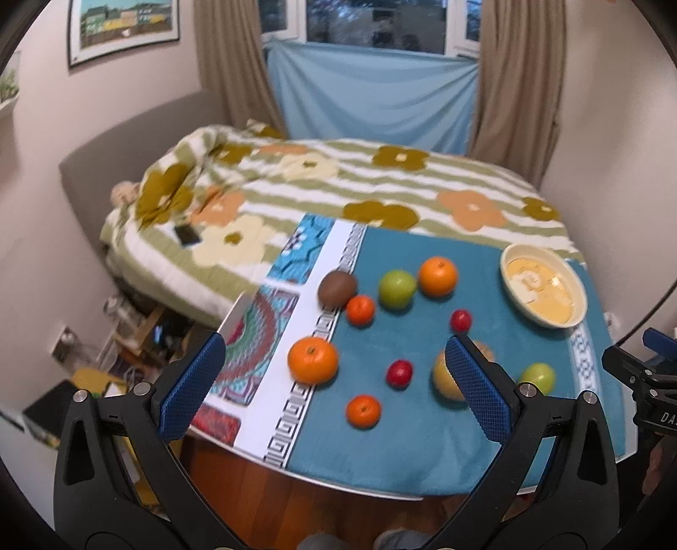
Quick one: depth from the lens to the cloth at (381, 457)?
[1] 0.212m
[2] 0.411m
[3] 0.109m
1

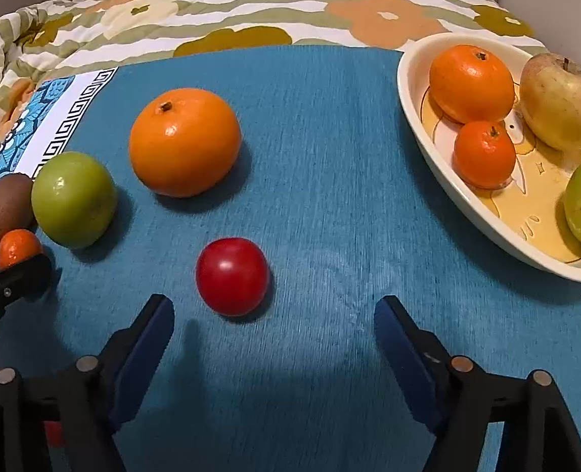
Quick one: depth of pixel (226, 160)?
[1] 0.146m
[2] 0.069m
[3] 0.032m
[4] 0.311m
1

